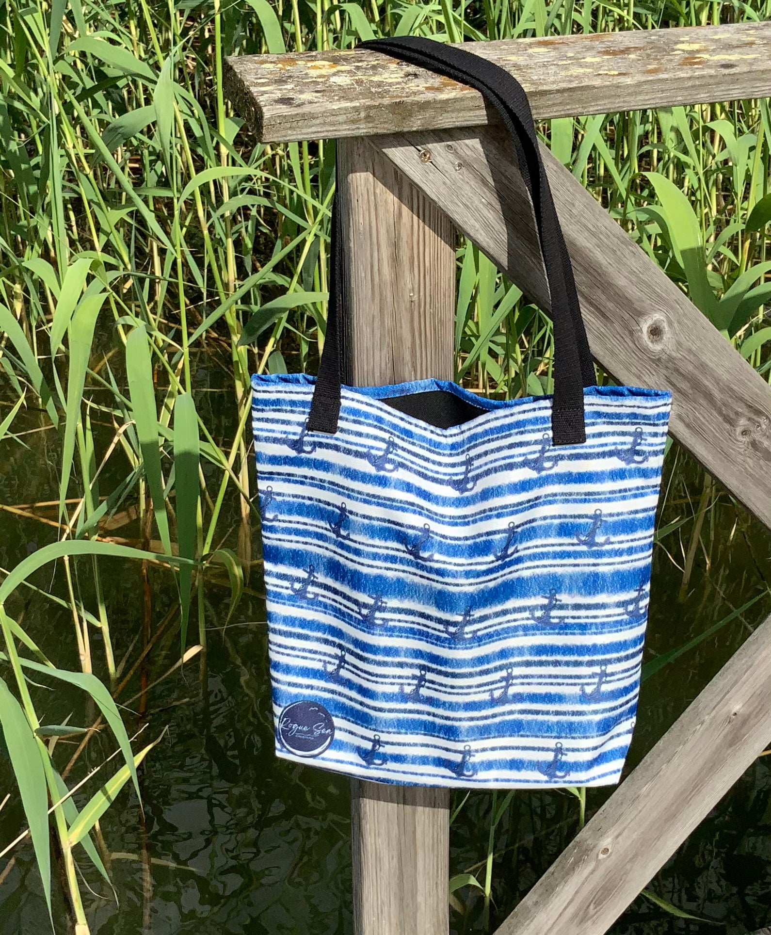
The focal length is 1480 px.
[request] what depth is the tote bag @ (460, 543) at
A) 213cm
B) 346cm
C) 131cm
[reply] C
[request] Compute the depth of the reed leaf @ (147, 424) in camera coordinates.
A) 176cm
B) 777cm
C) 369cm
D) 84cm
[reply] A
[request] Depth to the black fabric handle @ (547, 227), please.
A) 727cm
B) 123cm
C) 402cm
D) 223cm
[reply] B
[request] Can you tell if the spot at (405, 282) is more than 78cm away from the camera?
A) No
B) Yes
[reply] B
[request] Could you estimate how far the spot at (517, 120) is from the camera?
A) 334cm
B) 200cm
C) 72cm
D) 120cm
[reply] D
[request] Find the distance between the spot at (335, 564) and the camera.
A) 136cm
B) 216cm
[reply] A
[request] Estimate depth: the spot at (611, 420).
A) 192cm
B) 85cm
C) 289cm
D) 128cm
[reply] D
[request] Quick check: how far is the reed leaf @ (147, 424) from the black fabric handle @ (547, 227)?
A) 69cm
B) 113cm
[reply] A
